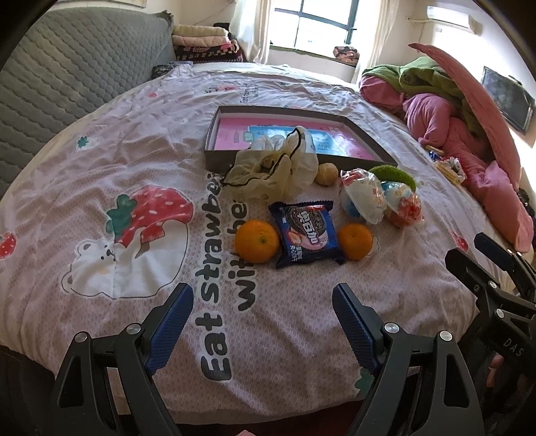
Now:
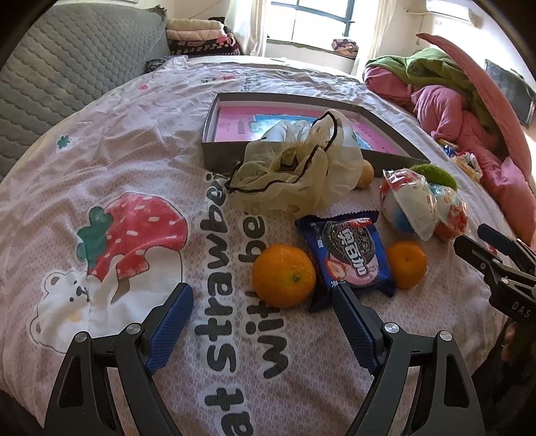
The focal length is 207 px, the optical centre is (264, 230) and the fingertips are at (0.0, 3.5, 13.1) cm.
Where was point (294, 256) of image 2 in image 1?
[262, 226]
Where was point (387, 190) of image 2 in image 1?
[342, 185]
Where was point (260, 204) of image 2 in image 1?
[244, 194]
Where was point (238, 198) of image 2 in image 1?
[229, 190]
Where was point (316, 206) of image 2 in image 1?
[282, 195]
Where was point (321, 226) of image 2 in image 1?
[286, 209]
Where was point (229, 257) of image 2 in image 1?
[220, 230]
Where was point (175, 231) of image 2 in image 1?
[184, 211]
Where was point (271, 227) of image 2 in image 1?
[251, 211]
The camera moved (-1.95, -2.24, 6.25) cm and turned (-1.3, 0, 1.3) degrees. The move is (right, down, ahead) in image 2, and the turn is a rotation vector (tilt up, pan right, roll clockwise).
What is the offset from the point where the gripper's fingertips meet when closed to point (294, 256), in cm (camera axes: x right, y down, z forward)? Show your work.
In image 1: (262, 226)
Lens distortion: small
Corrected for the turn = (262, 226) rotated by (1.3, 0, -1.3) degrees = (262, 221)
Parallax in y = 221 - 256 = -35 px
Pixels from centre = 221 - 230 = -9 px
Depth = (focal length × move down - pixels from centre × move ahead) / parallax = (207 × (-2.24) - (-9) × 6.25) / (-35) = (-463.68 - (-56.25)) / (-35) = -407.43 / (-35) = 11.6 cm
Right of the camera = (x - centre x) × depth / focal length = (294 - 264) × 11.6 / 207 = 1.7 cm
Down from the camera = (y - centre y) × depth / focal length = (256 - 230) × 11.6 / 207 = 1.5 cm
From the fingertips = (right, down, depth) - fingertips = (1.7, 1.5, 11.6) - (0.0, 3.5, 13.1) = (1.7, -2.0, -1.5) cm
Between the fingers? no
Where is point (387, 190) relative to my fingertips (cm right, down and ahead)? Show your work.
In image 1: (342, 185)
Lens distortion: too large to triangulate
Estimated depth ≈ 15.3 cm
Right of the camera ≈ 10.5 cm
Down from the camera ≈ -3.4 cm
From the fingertips = (right, down, depth) - fingertips = (10.5, -3.4, 15.3) - (0.0, 3.5, 13.1) = (10.5, -6.9, 2.2) cm
Between the fingers? no
